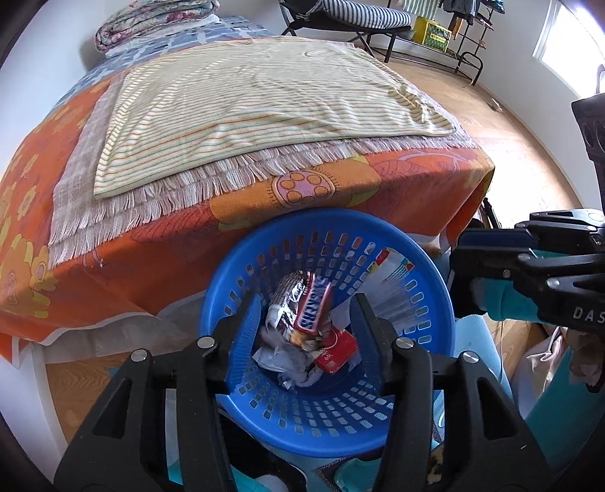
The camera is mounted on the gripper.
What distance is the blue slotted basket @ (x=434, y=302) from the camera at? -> 0.221 m
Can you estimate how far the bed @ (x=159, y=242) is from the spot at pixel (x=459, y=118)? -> 1.542 m
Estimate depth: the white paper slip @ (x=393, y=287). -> 0.266 m
